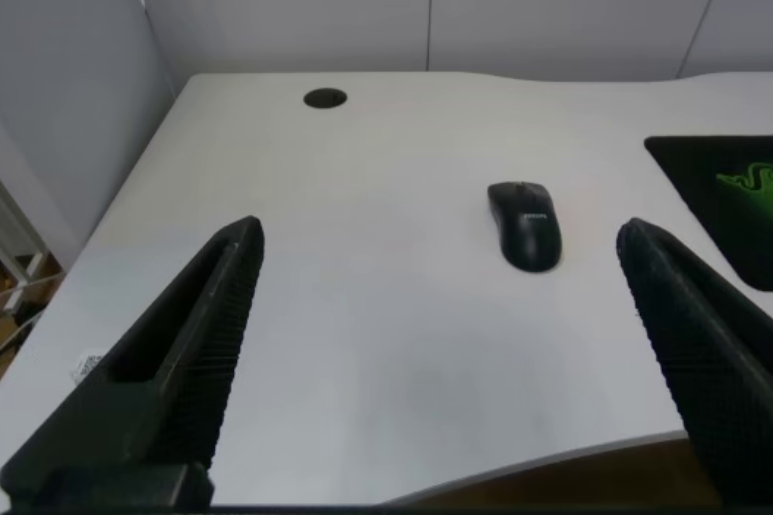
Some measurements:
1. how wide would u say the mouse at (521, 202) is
approx. 0.050 metres
